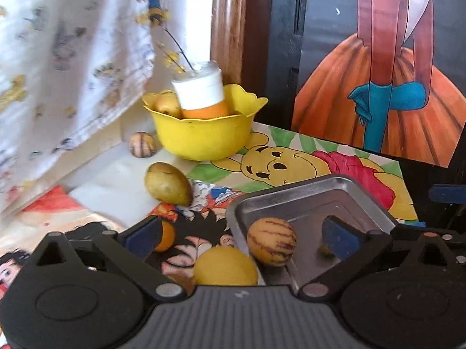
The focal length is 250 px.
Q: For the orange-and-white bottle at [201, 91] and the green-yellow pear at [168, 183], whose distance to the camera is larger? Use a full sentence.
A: Of the orange-and-white bottle at [201, 91] and the green-yellow pear at [168, 183], the more distant from the viewpoint is the orange-and-white bottle.
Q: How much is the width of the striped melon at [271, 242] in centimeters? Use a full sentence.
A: To grasp the striped melon at [271, 242], the gripper must open about 4.9 cm.
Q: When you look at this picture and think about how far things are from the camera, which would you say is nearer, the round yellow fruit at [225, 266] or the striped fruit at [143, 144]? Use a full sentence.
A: Depth-wise, of the round yellow fruit at [225, 266] and the striped fruit at [143, 144], the nearer is the round yellow fruit.
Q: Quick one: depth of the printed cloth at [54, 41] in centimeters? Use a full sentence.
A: Relative to the camera, the printed cloth at [54, 41] sits at a depth of 22.0 cm.
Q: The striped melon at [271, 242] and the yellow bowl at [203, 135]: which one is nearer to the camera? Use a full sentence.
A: For the striped melon at [271, 242] versus the yellow bowl at [203, 135], closer to the camera is the striped melon.
